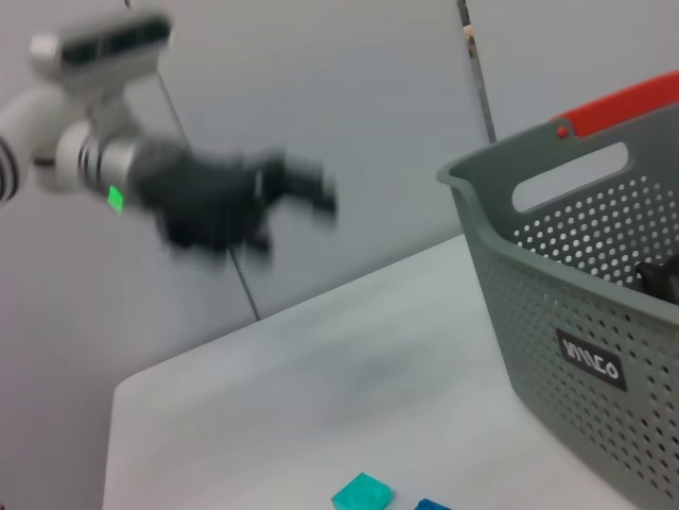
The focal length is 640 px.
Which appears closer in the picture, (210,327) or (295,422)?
(295,422)

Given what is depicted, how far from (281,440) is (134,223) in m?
0.392

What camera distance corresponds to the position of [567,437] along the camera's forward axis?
43.1 centimetres

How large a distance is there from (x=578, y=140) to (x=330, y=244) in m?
0.440

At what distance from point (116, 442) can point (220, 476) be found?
18.1 centimetres

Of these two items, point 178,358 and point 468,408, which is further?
point 178,358

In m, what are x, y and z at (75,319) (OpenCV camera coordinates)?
(-0.352, 0.079, 0.846)

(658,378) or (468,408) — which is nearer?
(658,378)

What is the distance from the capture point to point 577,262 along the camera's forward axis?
0.537 meters

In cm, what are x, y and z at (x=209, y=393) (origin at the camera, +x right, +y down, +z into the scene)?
(-14.9, 14.8, 70.8)

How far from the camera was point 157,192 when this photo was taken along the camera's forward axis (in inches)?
18.05

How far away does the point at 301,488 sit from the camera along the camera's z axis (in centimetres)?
50.3

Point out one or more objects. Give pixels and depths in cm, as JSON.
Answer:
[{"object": "bin", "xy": [573, 318], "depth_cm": 35.4}, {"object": "cyan block", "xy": [361, 492], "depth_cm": 46.0}]

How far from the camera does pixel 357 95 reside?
2.775 feet

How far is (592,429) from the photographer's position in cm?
38.9

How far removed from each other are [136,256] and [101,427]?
9.91 inches

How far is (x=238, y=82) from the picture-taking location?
808 millimetres

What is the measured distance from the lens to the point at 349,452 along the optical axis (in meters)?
0.524
